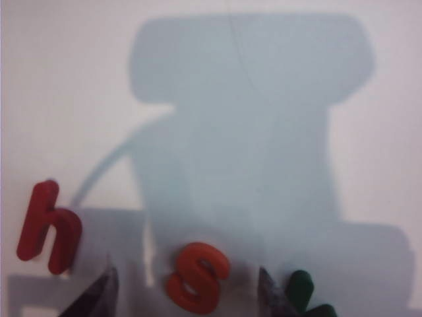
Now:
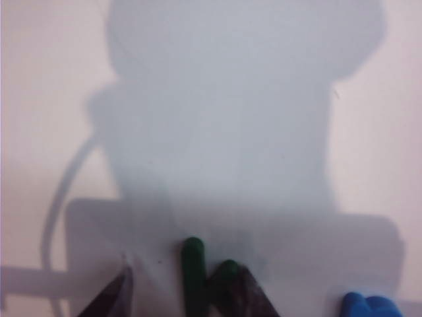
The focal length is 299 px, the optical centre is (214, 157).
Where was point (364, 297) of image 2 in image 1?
out of view
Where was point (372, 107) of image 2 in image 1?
out of view
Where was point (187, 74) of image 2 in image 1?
[305, 121]
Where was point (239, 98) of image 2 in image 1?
[349, 147]
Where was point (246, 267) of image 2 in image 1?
on the gripper
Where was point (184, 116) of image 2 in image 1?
[295, 156]
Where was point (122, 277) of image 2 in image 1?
on the gripper
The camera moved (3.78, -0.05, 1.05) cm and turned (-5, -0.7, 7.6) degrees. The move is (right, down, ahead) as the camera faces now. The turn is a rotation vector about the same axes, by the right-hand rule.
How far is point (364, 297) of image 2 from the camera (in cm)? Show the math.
Match in image 1: out of view, so can't triangulate
Depth ~ 9.4 cm
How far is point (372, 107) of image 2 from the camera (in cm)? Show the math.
Match in image 1: out of view, so can't triangulate
Depth ~ 8.5 cm
